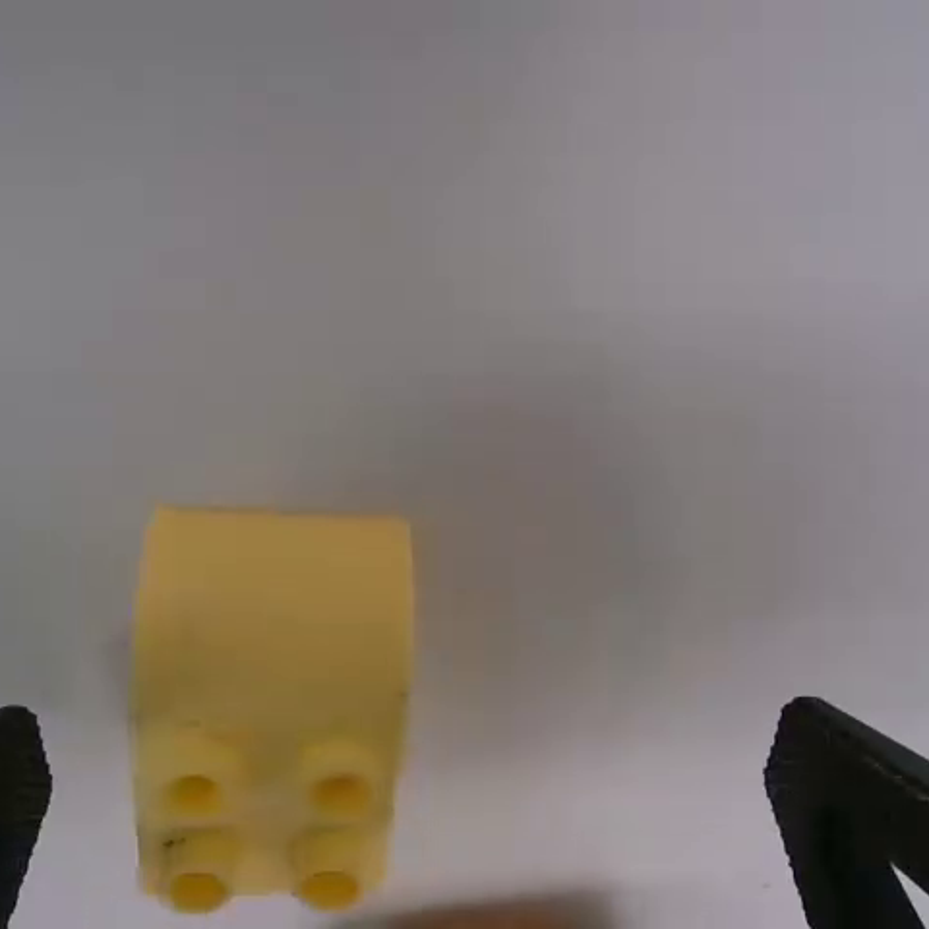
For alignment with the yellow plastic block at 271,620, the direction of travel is left.
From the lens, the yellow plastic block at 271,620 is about 8.2 centimetres away.
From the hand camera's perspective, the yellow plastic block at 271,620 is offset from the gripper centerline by 2.2 centimetres up.
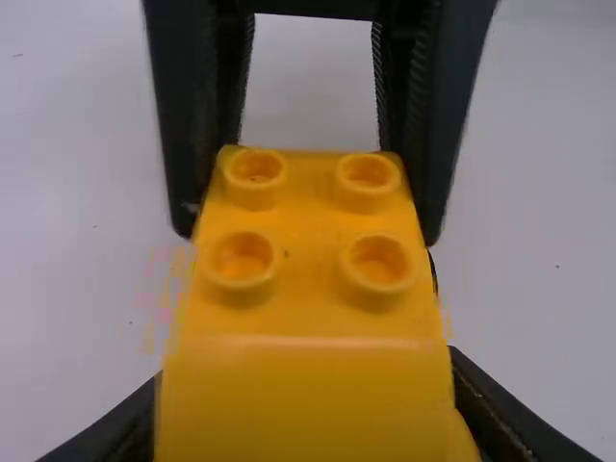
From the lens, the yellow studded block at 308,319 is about 4.3 centimetres away.
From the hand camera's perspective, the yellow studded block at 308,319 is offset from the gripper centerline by 4.5 centimetres up.
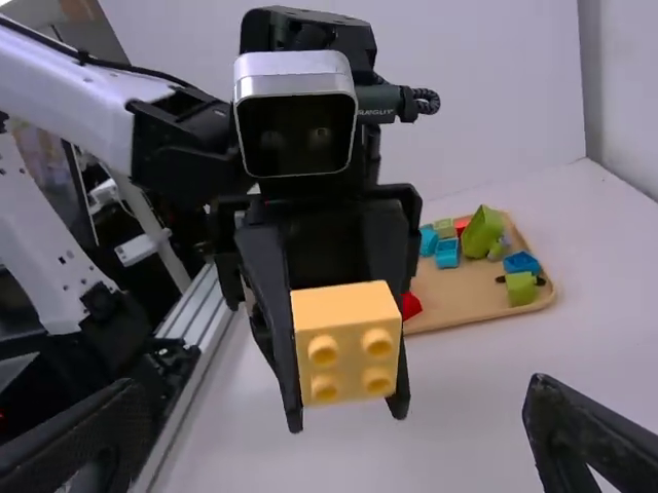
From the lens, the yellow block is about 11.9 centimetres away.
